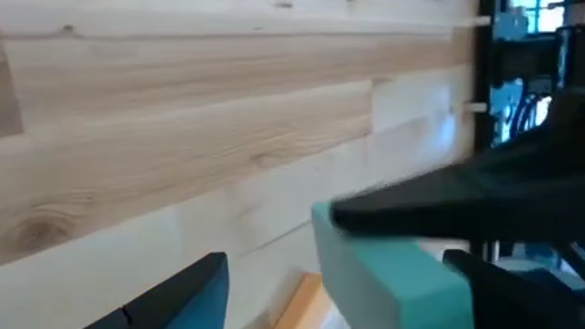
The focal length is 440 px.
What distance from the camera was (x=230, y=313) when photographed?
0.248m

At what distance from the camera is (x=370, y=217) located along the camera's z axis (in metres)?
0.105

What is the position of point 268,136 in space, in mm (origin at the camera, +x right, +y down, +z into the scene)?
(-14, -16, 263)

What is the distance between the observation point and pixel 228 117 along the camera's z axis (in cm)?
23.6

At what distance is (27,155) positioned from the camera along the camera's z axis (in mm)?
158

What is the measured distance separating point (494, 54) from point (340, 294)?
545mm

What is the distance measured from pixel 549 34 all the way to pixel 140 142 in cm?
56.8

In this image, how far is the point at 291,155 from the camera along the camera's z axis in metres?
0.282

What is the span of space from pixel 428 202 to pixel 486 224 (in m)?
0.015

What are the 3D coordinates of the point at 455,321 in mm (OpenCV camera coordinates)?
(31, 30, 82)

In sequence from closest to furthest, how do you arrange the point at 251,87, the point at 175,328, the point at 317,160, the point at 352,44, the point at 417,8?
the point at 175,328 < the point at 251,87 < the point at 317,160 < the point at 352,44 < the point at 417,8

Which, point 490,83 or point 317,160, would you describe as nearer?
point 317,160

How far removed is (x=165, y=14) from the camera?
20.1 cm

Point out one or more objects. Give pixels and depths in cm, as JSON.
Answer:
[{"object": "teal-blue block", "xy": [400, 313], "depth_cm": 7.9}]

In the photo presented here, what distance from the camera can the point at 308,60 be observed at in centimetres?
28.7

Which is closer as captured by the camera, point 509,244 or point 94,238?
point 509,244

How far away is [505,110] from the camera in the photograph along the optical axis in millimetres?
591

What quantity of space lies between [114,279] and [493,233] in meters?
0.155
